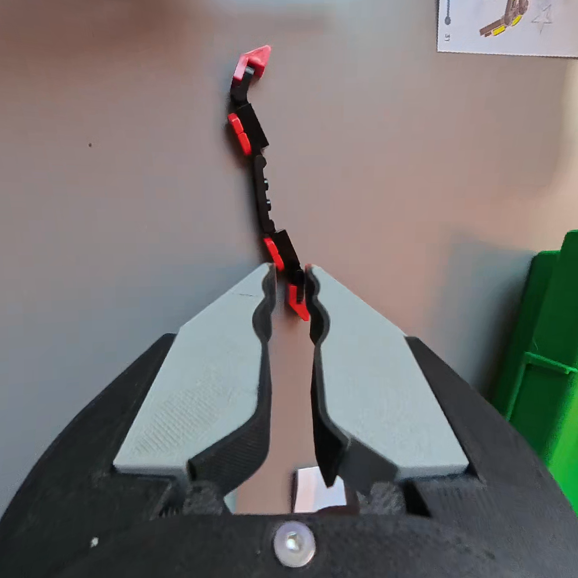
Estimate how far from the lens the spot at column 406, row 510 is. (in millimetres) Answer: 59 millimetres.
What is the Euclidean distance between the spot at column 276, row 447 and the spot at column 78, row 9? (in millimetres) Answer: 188 millimetres.
How far off is the spot at column 264, row 257 from whoever took this picture? (in millimetres) Answer: 153 millimetres.
Estimate depth: the spot at column 166, row 193. (in millimetres) Answer: 138 millimetres.
Could you estimate how far the spot at column 118, row 313 is from the camera? (in millimetres) Answer: 139 millimetres.
Quick one: the spot at column 276, row 447 or the spot at column 9, row 158, which is farther out from the camera? Answer: The spot at column 276, row 447.
Tell me the distance from the camera to the spot at column 78, row 9. (in millimetres) Answer: 121 millimetres.
What distance is there between the spot at column 406, row 510 and the spot at column 166, row 193? (in millimetres) Answer: 128 millimetres.
